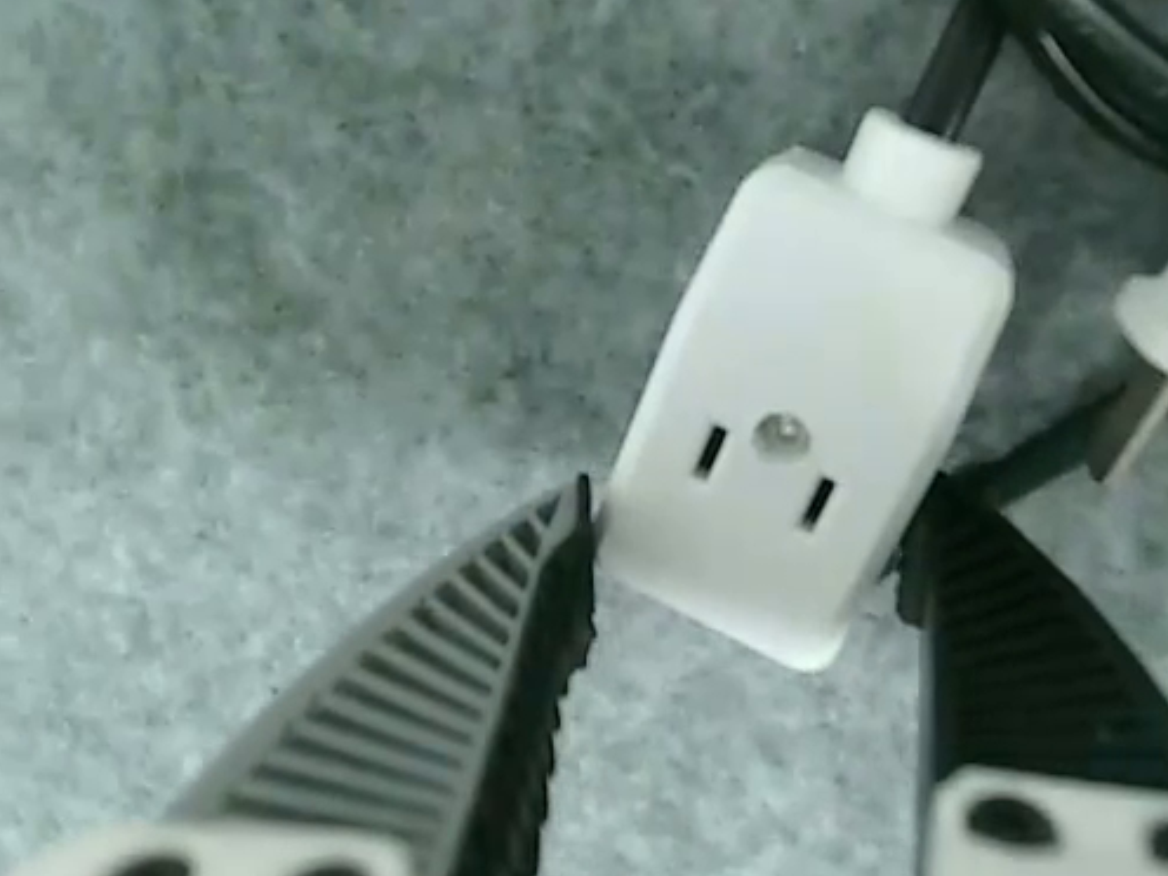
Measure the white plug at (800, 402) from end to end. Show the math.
Actual span ~ 5.7 cm
Opposite edges: (693, 617), (933, 137)
Span in pixels = sqrt((933 - 693)**2 + (617 - 137)**2) = 537 px
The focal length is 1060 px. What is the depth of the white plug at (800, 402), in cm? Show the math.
Depth = focal length * actual span / span in pixels = 1060 * 5.7 / 537 = 11.3 cm
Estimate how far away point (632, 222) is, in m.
0.12
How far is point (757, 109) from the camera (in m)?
0.12
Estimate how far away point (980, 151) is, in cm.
11.2
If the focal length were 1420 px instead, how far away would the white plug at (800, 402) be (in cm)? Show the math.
Depth = focal length * actual span / span in pixels = 1420 * 5.7 / 537 = 15.1 cm
